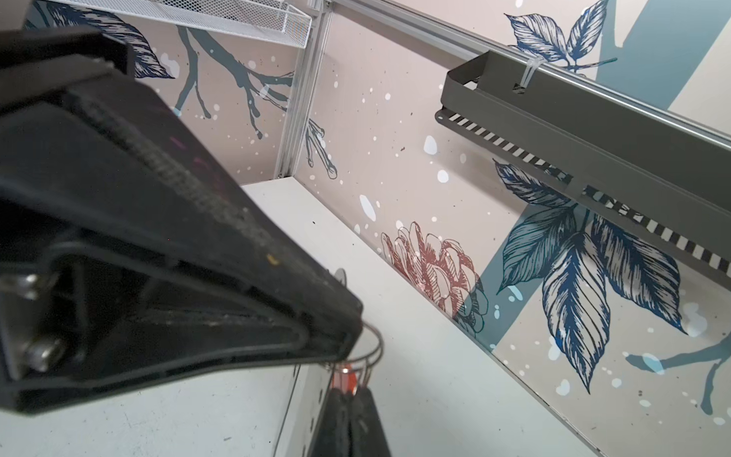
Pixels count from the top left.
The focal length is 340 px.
In three-dimensional space, how far apart are the point at (724,91) and the point at (110,322)? -> 60.9cm.
How far back from the lens is the point at (312,344)? -> 8.6cm.
Can you tell me whether the point at (110,322) or the point at (494,22) is closer to the camera? -> The point at (110,322).
How far is the point at (402,96) from where the picture was taken? -> 66.8cm.
I'd like the distance from the camera to the point at (595,21). -> 46.4cm.
Along the viewing direction, how far away is the point at (724,91)? -> 40.8cm.
What distance separates the point at (199,439) from the camera? -> 37.0cm.
Give the 3D distance separating the point at (402,96) and the point at (595,21). -> 31.6cm.
